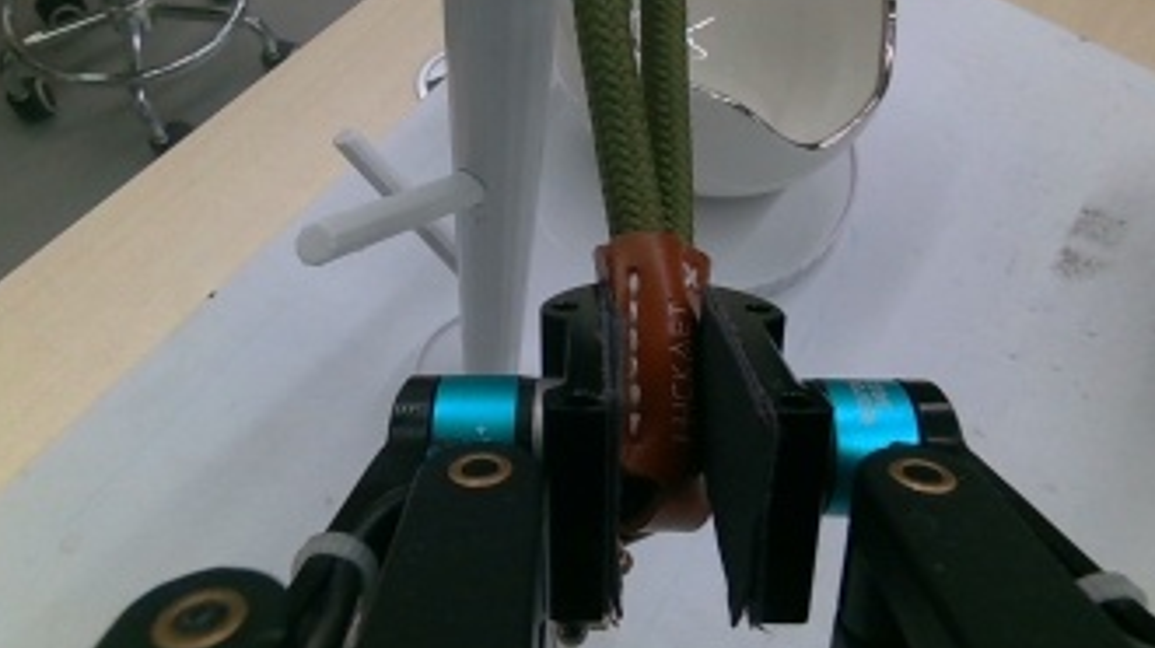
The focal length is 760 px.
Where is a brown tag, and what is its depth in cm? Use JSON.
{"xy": [649, 267], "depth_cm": 10.8}
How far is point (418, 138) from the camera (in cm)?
33.9
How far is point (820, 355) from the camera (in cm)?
30.8
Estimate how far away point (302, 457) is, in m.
0.267
